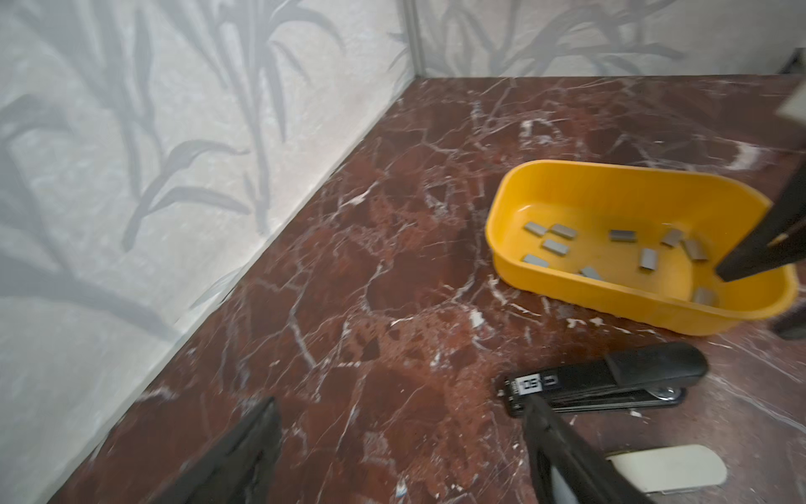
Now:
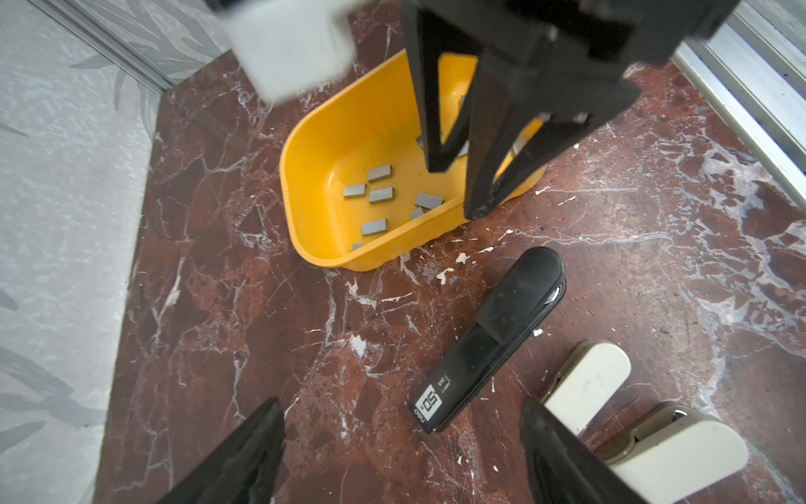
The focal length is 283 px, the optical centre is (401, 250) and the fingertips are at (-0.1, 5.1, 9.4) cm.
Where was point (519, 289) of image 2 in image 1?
[658, 359]
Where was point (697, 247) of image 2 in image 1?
out of view
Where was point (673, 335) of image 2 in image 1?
out of view
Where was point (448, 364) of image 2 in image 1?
[560, 371]
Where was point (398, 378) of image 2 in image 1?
[496, 360]
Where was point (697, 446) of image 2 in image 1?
out of view
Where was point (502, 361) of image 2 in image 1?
[595, 411]
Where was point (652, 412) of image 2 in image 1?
out of view
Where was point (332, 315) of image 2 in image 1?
[467, 286]
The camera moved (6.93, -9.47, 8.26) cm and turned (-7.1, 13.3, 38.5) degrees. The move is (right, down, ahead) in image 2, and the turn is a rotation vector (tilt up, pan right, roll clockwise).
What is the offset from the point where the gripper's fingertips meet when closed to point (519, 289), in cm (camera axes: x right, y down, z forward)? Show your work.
Same point in image 1: (658, 359)
Lens distortion: small
Without the rotation = (658, 359) rotated by (7.1, -13.3, -38.5) degrees = (559, 176)
Shift in y = 176 - 289 = -113 px
Pixels from centre = 176 - 250 = -74 px
Depth = (focal length × move down - pixels from centre × move ahead) / shift = (283 × (-9.47) - (-74) × 8.26) / (-113) = (-2680.01 - (-611.24)) / (-113) = -2068.77 / (-113) = 18.3 cm
Right of the camera = (x - centre x) × depth / focal length = (519 - 401) × 18.3 / 283 = 7.6 cm
Down from the camera = (y - centre y) × depth / focal length = (289 - 250) × 18.3 / 283 = 2.5 cm
Offset = (right, down, depth) - fingertips = (7.6, 2.5, 18.3) - (-0.1, 5.1, 9.4) = (7.7, -2.6, 8.9) cm
Between the fingers? no
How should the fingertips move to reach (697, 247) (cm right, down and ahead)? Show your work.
Same point in image 1: out of view, so can't triangulate
Depth by eye ≈ 20.1 cm
Right of the camera = (x - centre x) × depth / focal length = (697 - 401) × 20.1 / 283 = 21.0 cm
Down from the camera = (y - centre y) × depth / focal length = (247 - 250) × 20.1 / 283 = -0.2 cm
Offset = (right, down, depth) - fingertips = (21.0, -0.2, 20.1) - (-0.1, 5.1, 9.4) = (21.1, -5.3, 10.7) cm
Between the fingers? no
